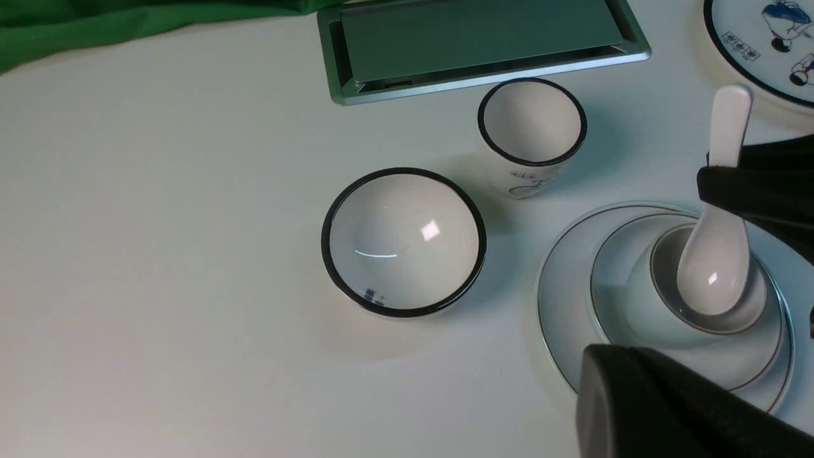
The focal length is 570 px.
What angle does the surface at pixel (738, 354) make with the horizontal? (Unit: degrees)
1
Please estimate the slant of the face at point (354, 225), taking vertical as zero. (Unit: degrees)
35
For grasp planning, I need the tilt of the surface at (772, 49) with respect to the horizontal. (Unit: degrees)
1
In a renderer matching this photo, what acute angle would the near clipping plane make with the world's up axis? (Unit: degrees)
63
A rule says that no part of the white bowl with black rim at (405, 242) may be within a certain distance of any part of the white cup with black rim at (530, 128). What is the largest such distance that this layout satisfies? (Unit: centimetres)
2.4
